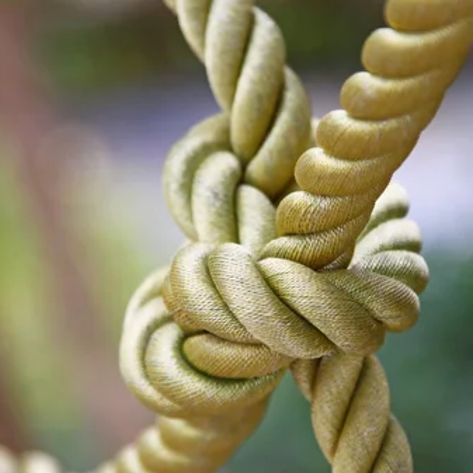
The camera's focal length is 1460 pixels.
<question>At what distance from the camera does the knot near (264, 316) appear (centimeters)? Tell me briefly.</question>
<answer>I'd say 29.2 cm.</answer>
